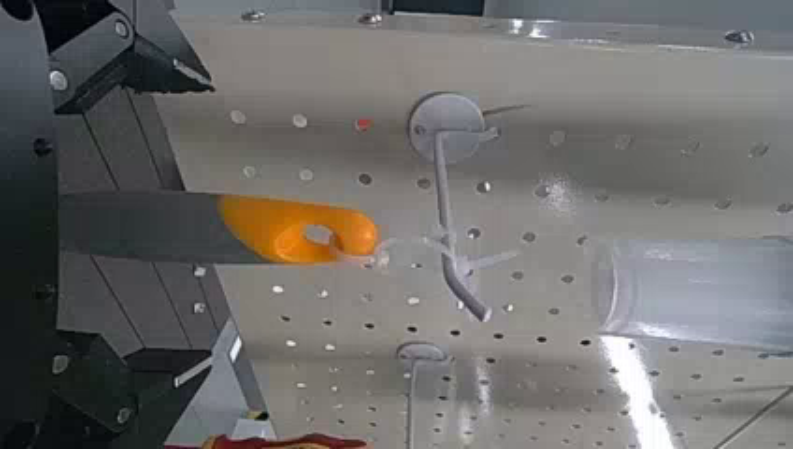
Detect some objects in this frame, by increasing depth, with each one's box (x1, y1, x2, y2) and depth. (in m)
- clear plastic cylinder: [593, 238, 793, 350]; 0.108 m
- metal pegboard hook: [408, 94, 499, 322]; 0.178 m
- metal pegboard hook: [396, 342, 453, 449]; 0.291 m

